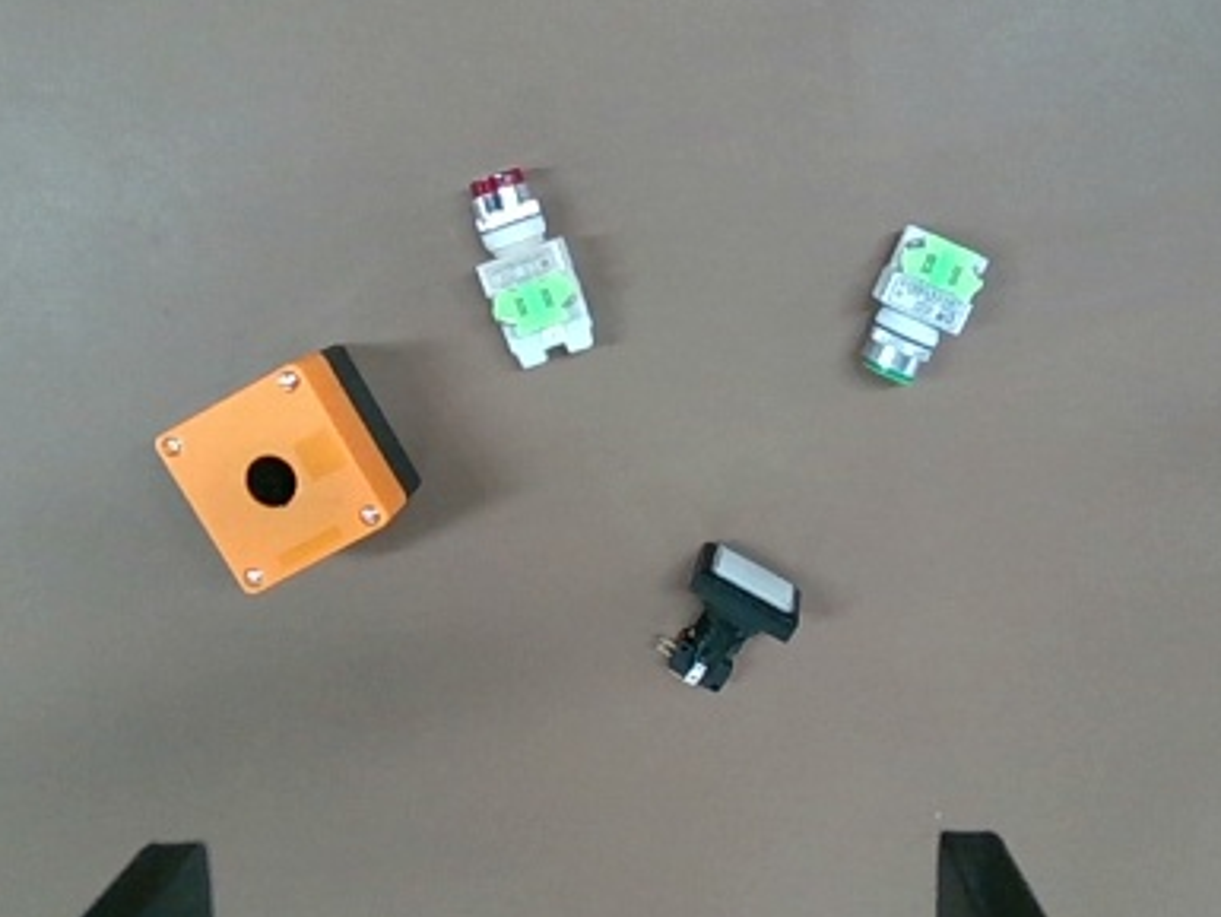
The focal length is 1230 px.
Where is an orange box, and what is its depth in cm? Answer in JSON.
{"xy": [293, 468], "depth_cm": 50.3}
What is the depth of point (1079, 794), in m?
0.586
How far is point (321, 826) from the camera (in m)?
0.601
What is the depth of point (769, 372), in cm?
55.3
